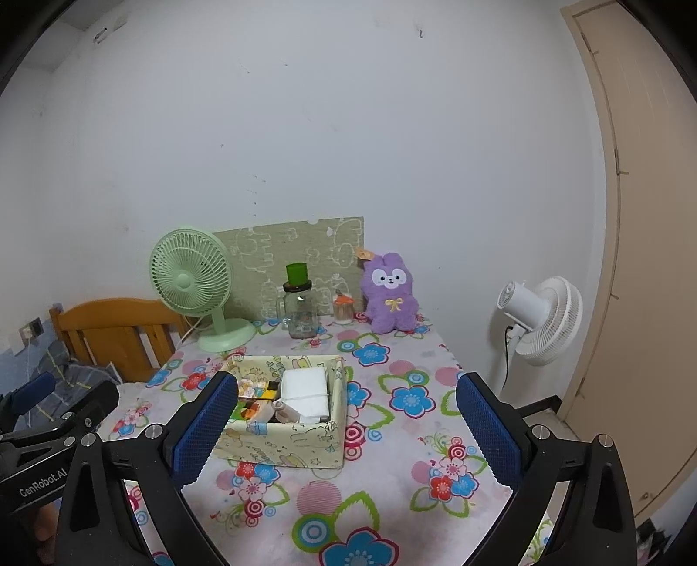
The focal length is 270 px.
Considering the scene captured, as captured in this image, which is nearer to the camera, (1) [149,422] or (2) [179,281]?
(1) [149,422]

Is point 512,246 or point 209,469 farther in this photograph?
point 512,246

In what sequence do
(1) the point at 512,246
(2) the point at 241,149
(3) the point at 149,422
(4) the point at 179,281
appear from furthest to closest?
1. (1) the point at 512,246
2. (2) the point at 241,149
3. (4) the point at 179,281
4. (3) the point at 149,422

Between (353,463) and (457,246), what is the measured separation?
67.1 centimetres

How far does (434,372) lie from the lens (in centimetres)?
50.2

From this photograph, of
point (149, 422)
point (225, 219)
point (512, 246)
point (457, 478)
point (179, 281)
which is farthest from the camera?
point (512, 246)

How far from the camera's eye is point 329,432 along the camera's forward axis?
28.0 centimetres

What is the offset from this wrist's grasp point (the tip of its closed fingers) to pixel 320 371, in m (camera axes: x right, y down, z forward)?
(-0.040, 0.075, 0.270)

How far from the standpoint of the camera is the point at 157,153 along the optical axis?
592 millimetres

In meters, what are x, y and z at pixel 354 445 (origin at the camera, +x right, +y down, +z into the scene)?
(0.013, 0.217, 0.355)

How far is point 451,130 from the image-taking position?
2.073 feet

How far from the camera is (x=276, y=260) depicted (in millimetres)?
750

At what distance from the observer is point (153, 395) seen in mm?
448

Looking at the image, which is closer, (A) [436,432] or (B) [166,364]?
(A) [436,432]

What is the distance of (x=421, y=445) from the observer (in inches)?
13.38

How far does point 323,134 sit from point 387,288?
1.486ft

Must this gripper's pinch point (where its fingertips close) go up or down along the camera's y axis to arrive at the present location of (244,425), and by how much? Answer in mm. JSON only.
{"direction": "down", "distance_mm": 116}

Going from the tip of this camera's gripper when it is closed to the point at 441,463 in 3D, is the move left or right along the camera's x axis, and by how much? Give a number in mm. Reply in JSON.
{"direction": "right", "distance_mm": 130}

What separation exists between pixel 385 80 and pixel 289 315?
0.711 meters

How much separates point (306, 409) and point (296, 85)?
2.568ft

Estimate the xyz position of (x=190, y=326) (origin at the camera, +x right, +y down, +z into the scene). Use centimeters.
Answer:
(-50.1, 9.1, 75.9)

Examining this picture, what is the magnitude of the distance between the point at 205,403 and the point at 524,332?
2.811ft

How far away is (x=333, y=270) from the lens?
76.9 centimetres

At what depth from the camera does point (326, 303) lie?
802 mm

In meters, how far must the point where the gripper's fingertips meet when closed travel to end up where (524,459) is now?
0.091

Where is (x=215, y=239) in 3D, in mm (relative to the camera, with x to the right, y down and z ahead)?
(-283, -128, 524)

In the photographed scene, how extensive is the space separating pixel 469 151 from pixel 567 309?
1.760ft
